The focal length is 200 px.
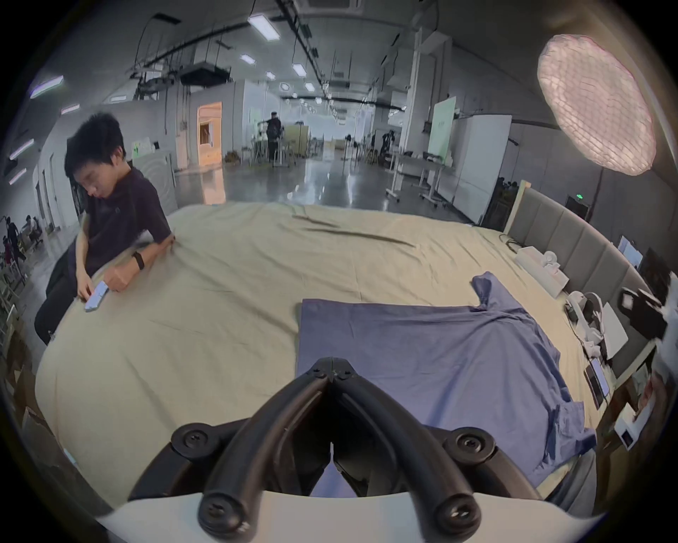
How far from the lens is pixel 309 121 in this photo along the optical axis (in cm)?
521.5

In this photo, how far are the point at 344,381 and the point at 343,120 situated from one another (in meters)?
7.130

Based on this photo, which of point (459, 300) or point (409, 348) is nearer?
point (409, 348)

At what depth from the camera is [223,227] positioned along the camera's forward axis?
2.134ft

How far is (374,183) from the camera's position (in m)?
3.819

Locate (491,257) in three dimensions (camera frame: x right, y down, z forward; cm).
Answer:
(64.7, -6.5, 69.3)

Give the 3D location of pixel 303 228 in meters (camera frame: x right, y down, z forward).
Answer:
(-0.124, -0.156, 0.687)

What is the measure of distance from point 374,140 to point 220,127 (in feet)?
16.847

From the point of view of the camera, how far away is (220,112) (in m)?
4.472

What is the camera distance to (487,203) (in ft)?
7.320

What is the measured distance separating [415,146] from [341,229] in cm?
564.5

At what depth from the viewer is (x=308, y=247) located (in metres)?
0.580

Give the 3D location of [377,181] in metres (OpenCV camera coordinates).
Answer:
(0.832, -1.971, 4.000)

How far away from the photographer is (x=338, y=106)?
16.368 feet

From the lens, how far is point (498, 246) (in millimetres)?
808

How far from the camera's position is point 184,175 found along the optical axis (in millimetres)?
4181

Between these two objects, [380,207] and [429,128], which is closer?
[380,207]

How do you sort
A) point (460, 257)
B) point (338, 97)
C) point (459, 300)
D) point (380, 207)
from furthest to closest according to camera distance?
point (338, 97) > point (380, 207) > point (460, 257) > point (459, 300)

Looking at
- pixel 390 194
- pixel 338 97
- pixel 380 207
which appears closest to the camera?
pixel 380 207

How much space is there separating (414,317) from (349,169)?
5.177m

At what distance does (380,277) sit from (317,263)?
16.5 cm

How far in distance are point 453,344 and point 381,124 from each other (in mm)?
7095
